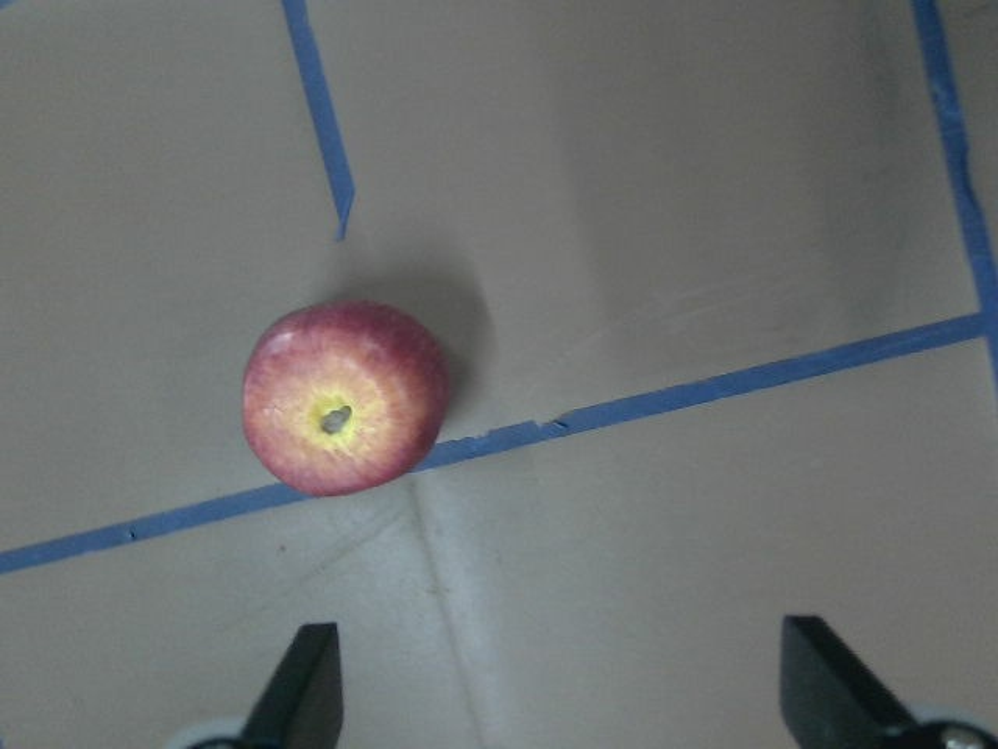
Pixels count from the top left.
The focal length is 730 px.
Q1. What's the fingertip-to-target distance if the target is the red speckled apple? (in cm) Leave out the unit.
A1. 12.4

